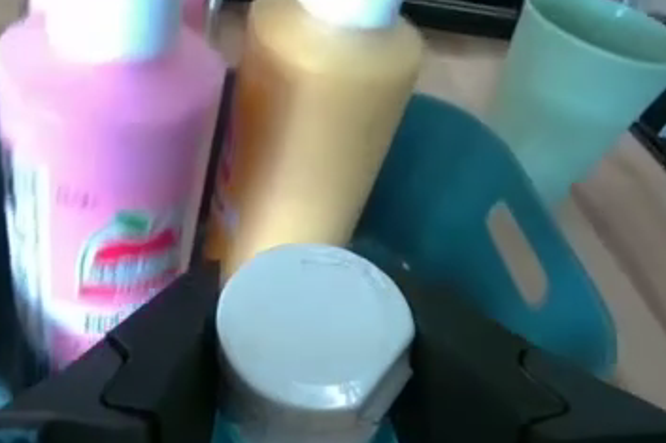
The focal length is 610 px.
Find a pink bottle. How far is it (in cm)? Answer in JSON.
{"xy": [108, 85], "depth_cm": 11.8}
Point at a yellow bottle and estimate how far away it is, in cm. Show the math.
Position in the image: (334, 49)
Edge pixels: (237, 78), (402, 111)
Apparent span = √((402 - 237)² + (111 - 78)²) = 168 px
Real span ≈ 4.6 cm
Distance = focal length × real span / apparent span = 610 × 4.6 / 168 = 16.7 cm
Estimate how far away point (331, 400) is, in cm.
7.4
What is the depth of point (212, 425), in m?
0.091
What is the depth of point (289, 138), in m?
0.167
